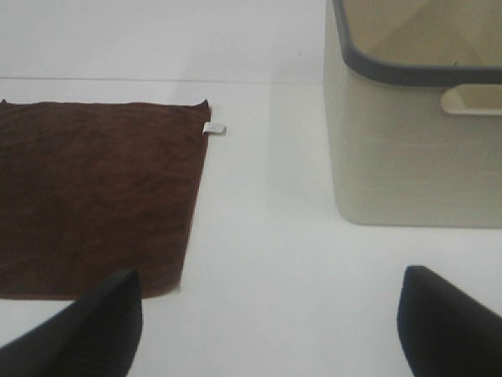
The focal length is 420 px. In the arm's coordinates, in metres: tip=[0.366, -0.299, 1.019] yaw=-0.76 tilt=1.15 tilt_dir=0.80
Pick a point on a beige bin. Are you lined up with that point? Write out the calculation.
Beige bin: at (433, 89)
Where the gripper would land if lowered straight down: below the picture
Offset right in the picture: about 0.143 m
Offset up in the picture: about 0.245 m
Picture right, in the arm's axes = (cos(yaw), sin(yaw)) = (cos(-0.76), sin(-0.76)) = (0.725, -0.689)
Picture up, in the arm's axes = (-sin(yaw), cos(yaw)) = (0.689, 0.725)
Move = offset right * picture right + offset up * picture up = 0.143 * (0.725, -0.689) + 0.245 * (0.689, 0.725) = (0.272, 0.079) m
Target = tip + move = (0.366, -0.299) + (0.272, 0.079) = (0.638, -0.220) m
Distance to move = sqrt(0.272^2 + 0.079^2) = 0.283 m
Lined up (within 0.02 m)? 0.283 >= 0.02, so no
